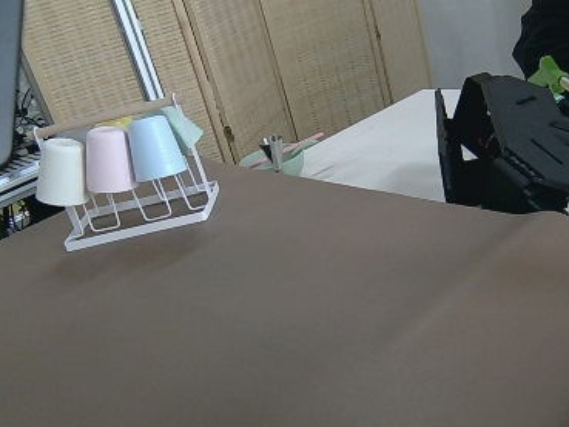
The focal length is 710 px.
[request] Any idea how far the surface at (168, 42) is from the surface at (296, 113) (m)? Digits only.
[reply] 0.59
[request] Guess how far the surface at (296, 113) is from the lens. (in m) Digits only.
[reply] 2.34
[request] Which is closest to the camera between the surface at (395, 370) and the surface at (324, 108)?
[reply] surface at (395, 370)
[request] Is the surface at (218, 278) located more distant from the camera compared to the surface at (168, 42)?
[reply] no
